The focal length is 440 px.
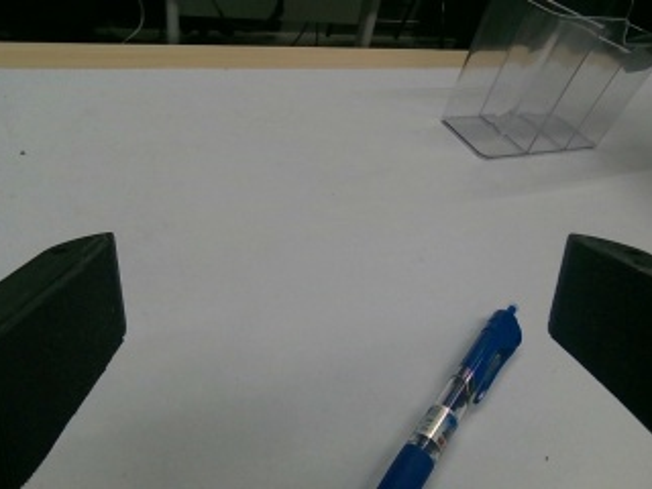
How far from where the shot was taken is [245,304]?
195 millimetres

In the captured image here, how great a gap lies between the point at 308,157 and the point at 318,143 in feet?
0.066

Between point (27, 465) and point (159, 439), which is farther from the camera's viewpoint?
point (159, 439)

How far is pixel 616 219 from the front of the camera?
308mm

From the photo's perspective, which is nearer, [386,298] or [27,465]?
[27,465]

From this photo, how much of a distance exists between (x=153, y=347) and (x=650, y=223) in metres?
0.331

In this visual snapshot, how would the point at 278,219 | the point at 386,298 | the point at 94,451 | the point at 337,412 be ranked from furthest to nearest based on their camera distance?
the point at 278,219
the point at 386,298
the point at 337,412
the point at 94,451

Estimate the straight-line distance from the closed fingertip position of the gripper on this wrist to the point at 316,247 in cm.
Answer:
11.9

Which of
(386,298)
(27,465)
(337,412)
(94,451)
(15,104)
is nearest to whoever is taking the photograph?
(27,465)

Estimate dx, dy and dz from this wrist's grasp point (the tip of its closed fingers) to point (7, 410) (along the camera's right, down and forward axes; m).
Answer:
(-0.048, 0.020, -0.055)

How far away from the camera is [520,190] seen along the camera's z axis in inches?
12.25

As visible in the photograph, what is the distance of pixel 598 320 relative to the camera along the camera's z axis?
85mm

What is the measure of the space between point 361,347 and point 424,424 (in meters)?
0.042

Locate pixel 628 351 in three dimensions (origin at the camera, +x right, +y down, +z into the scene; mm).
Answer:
(53, 19, 79)

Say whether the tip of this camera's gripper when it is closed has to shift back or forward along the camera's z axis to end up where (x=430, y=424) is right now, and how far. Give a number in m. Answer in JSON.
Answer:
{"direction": "forward", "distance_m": 0.050}

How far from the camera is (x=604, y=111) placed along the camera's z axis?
352 mm

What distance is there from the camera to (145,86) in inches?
12.34

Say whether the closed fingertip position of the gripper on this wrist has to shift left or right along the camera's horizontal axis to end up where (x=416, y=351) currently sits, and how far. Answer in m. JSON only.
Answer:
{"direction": "right", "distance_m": 0.035}

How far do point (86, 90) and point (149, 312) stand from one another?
19.7 centimetres

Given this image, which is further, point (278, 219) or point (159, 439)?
point (278, 219)

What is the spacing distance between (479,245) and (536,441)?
11.2 centimetres

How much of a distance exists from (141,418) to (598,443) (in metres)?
0.178

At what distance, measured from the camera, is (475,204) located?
28.7 cm

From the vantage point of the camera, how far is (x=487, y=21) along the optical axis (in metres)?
0.296

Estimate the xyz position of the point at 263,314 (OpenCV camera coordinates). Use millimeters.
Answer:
(-27, 31, 193)

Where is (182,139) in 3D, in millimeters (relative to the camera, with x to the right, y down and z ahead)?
(-91, -66, 276)

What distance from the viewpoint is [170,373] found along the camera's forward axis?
0.166m
